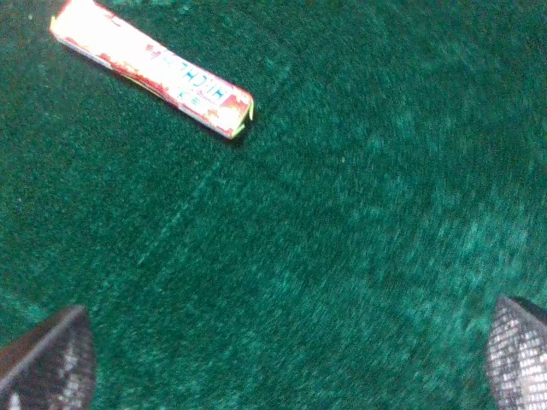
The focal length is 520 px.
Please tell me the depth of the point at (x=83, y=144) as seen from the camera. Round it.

approx. 34 cm

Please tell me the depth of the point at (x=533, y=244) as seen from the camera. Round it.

approx. 38 cm

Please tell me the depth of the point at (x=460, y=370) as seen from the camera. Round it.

approx. 37 cm

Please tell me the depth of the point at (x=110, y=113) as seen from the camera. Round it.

approx. 34 cm

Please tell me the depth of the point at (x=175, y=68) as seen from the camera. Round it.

approx. 33 cm

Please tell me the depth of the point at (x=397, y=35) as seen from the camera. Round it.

approx. 37 cm

